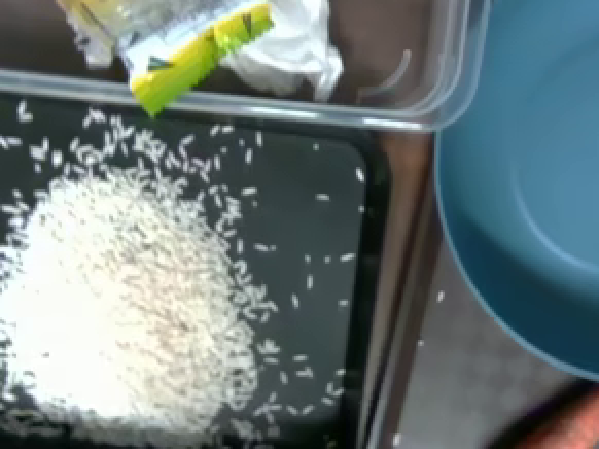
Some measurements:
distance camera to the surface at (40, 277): 0.348 m
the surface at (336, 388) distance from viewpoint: 0.343 m
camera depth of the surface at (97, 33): 0.265 m
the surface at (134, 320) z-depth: 0.346 m
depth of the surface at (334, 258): 0.334 m
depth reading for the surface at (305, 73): 0.303 m
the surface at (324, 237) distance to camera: 0.333 m
